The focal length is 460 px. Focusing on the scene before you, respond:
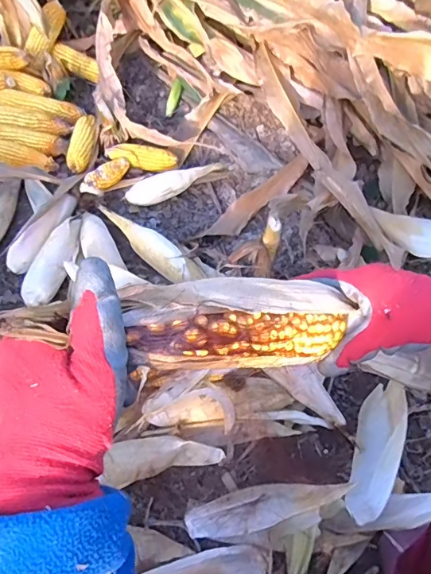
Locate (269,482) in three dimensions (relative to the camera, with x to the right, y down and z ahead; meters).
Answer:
(0.084, 0.308, 0.717)

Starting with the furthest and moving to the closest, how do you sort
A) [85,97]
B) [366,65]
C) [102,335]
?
[85,97] > [366,65] > [102,335]

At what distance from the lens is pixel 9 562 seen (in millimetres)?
198

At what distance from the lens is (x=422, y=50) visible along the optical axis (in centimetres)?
85.9

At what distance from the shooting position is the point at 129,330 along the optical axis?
0.839ft

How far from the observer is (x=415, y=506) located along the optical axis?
70.0 cm

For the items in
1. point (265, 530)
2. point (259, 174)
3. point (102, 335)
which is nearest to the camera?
point (102, 335)

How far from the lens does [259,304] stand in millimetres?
311

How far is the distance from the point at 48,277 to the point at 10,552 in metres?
0.71

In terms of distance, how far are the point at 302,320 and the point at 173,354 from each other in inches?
4.64

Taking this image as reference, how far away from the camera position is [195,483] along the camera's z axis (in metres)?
0.74

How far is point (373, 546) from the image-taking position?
2.292ft

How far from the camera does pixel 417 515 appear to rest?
68.8 centimetres

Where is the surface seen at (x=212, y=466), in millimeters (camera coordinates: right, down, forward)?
(-5, 292, 741)

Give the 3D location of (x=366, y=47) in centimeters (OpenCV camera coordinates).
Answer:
(31.0, -49.3, 93.6)

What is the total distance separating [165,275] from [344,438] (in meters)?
0.44

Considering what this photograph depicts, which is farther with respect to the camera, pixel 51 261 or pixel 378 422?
pixel 51 261

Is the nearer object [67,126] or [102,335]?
[102,335]

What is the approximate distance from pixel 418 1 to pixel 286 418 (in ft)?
3.94

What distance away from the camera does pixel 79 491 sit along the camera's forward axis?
0.744 ft

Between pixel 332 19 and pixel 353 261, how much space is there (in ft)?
1.75

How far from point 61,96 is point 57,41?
0.701ft

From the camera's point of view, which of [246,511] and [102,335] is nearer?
[102,335]
